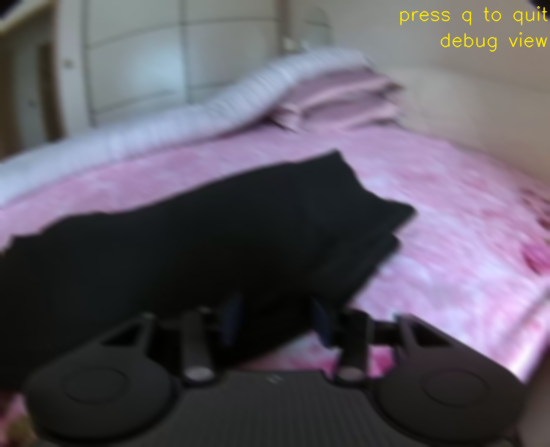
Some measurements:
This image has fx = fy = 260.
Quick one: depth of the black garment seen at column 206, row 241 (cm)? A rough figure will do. 19 centimeters
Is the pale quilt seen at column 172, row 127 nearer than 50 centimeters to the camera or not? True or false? false
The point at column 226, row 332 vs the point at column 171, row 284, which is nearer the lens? the point at column 226, row 332
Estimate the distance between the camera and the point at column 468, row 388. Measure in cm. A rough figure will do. 4 centimeters
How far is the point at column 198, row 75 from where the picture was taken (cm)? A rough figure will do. 178 centimeters
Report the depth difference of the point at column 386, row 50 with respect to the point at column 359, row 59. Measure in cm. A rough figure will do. 20 centimeters
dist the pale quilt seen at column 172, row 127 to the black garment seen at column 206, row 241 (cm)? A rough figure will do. 65 centimeters
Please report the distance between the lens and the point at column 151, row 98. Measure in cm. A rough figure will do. 174 centimeters
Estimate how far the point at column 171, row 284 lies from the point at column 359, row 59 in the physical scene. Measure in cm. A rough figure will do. 99 centimeters
